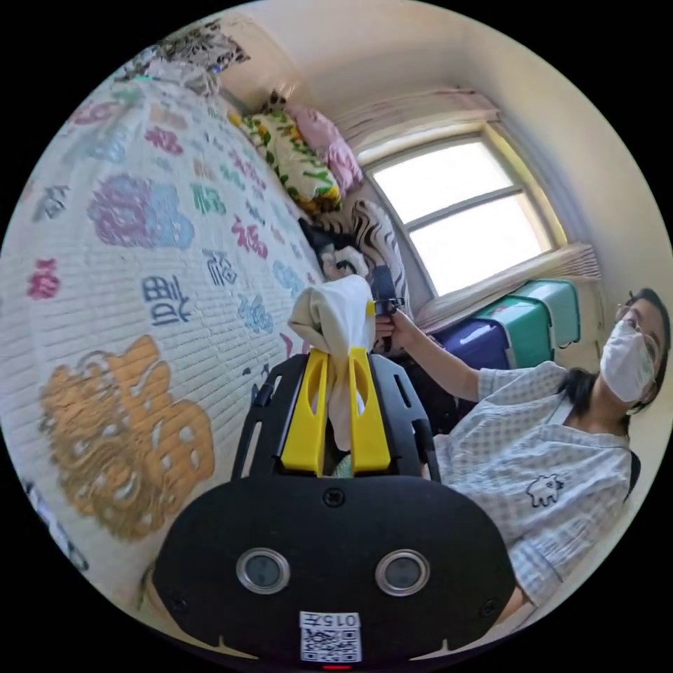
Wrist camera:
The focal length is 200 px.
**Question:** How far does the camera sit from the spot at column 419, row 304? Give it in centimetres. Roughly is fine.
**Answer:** ~131 cm

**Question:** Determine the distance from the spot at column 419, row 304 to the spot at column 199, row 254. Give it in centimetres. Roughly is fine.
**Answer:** ~134 cm

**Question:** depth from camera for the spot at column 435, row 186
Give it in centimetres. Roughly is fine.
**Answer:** ~126 cm

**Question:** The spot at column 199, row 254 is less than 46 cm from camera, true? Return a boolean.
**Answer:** True

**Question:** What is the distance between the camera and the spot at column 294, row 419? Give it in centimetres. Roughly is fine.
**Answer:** ~8 cm

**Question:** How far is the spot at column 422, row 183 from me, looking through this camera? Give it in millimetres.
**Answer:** ~1282 mm

